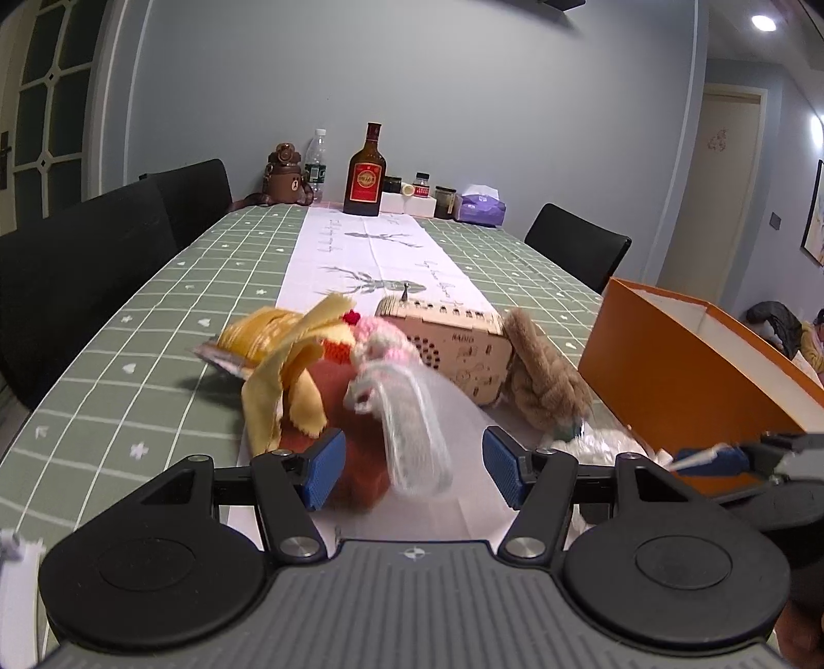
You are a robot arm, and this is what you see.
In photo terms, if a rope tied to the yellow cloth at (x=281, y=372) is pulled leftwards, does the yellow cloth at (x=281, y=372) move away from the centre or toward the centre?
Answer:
away from the centre
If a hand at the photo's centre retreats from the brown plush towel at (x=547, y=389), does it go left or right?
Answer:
left
